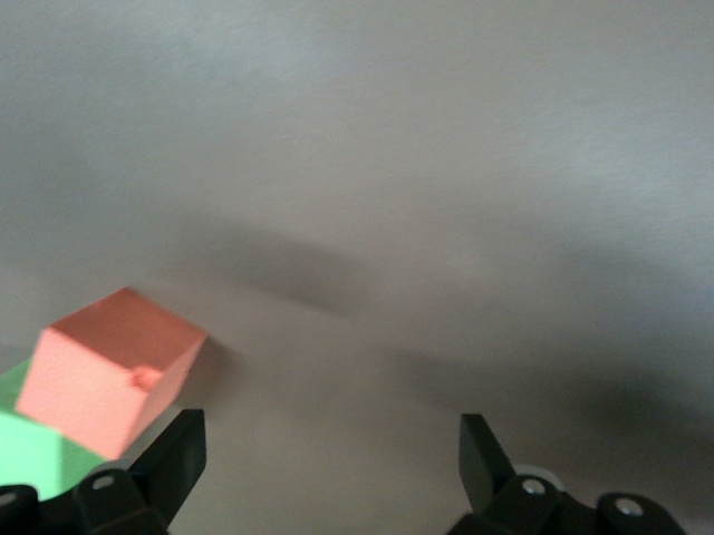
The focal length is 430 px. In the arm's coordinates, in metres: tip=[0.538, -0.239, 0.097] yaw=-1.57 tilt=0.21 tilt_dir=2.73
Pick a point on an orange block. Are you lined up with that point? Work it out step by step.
Orange block: at (106, 383)
Spot straight below the gripper: (358, 326)
Offset right in the image ≈ -0.123 m
Offset up in the image ≈ -0.008 m
Image right, in the arm's axes = (cos(yaw), sin(yaw)) = (cos(-1.57), sin(-1.57)) = (0.001, -1.000)
Image up, in the arm's axes = (-sin(yaw), cos(yaw)) = (1.000, 0.001)
Move = offset right * image right + offset up * image up = -0.123 * (0.001, -1.000) + (-0.008) * (1.000, 0.001) = (-0.008, 0.123) m
Goal = tip + move = (0.538, -0.239) + (-0.008, 0.123) = (0.530, -0.116) m
Distance to move = sqrt((-0.008)^2 + 0.123^2) = 0.123 m
Lined up (within 0.02 m)? 0.123 >= 0.02, so no
